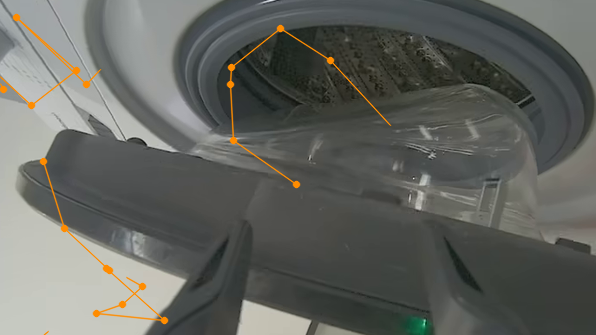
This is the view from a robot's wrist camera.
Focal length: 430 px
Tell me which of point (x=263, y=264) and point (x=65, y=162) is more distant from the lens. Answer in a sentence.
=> Point (x=65, y=162) sits farther back.
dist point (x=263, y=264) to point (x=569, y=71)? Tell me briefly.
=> Around 0.215 m.
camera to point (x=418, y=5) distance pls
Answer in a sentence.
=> The camera is 0.211 m from point (x=418, y=5).
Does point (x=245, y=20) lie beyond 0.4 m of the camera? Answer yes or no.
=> No
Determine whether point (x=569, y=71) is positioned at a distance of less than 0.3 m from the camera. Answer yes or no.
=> Yes
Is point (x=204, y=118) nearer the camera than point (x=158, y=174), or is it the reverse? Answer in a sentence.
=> Point (x=158, y=174) is closest.
